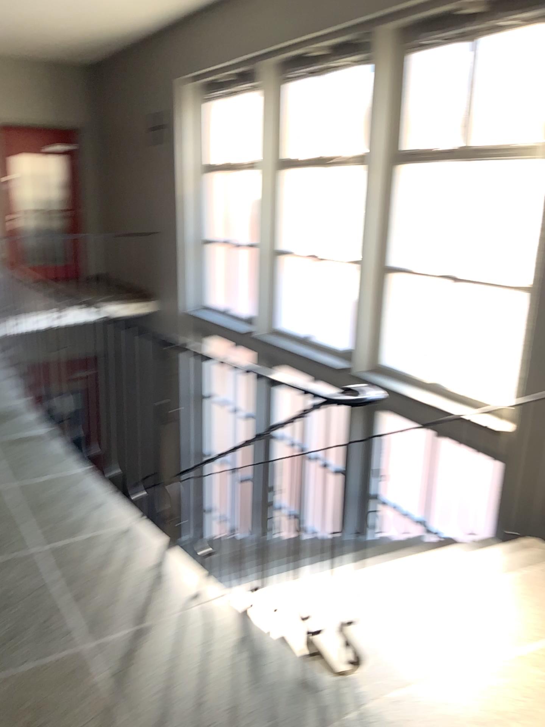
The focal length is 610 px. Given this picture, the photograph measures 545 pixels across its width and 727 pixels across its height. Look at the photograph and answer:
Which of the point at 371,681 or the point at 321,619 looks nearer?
the point at 371,681

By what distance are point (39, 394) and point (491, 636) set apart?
2.83m

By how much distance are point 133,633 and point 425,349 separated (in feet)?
10.6

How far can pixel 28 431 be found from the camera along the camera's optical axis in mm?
3783

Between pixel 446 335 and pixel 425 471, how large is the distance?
3.60ft

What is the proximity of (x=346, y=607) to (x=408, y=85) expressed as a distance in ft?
12.9

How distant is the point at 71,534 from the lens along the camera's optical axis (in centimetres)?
267

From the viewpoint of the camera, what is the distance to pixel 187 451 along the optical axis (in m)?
2.38

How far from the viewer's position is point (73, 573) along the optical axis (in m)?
2.40

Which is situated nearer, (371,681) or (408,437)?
(371,681)

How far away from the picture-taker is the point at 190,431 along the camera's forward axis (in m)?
2.37

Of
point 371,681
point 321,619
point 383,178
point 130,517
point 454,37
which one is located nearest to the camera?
point 371,681

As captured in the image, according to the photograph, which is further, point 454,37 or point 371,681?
point 454,37

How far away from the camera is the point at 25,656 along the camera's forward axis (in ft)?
6.49

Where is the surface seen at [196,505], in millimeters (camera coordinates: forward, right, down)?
(2439, -313, 579)

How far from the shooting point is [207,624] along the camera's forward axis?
213cm

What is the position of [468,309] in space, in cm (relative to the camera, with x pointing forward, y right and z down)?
(438, 140, -37)

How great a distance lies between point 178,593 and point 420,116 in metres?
3.90

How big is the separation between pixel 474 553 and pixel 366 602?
3.05 feet

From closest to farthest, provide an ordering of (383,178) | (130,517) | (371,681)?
(371,681), (130,517), (383,178)

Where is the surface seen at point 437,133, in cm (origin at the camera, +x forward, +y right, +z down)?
(453, 122, -170)

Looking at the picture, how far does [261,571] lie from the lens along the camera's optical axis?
286cm

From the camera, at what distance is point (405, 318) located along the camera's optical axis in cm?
477
